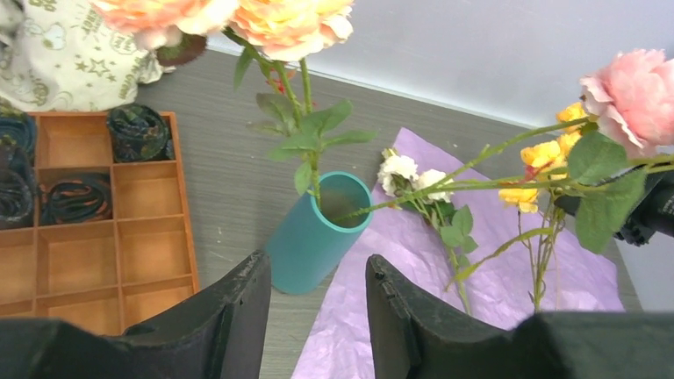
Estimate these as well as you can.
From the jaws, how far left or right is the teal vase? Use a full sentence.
The sideways correction needed to align the end effector with the teal vase is 1.0 cm to the left.
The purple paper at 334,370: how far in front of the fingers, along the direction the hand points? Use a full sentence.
The forward distance from the fingertips along the gripper's axis to the purple paper is 8.6 cm.
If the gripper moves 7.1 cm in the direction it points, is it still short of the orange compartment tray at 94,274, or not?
Yes
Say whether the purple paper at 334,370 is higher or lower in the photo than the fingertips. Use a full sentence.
In the photo, the purple paper at 334,370 appears lower than the fingertips.
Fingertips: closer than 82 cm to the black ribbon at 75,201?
Yes
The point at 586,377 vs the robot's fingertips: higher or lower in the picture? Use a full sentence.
In the picture, the point at 586,377 appears lower than the robot's fingertips.
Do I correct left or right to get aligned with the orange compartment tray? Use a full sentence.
From the hand's current position, the orange compartment tray is to the left.
